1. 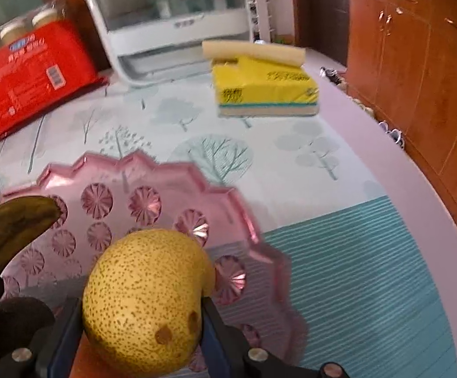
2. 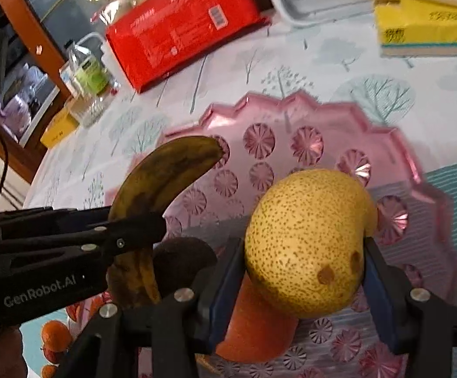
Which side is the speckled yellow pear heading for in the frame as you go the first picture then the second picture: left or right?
right

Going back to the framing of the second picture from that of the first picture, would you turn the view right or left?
left

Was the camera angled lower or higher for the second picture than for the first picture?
lower

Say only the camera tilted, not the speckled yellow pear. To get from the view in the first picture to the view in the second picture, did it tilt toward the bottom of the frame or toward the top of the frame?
toward the bottom of the frame

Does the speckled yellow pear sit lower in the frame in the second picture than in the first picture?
no

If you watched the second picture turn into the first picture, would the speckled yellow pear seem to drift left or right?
left

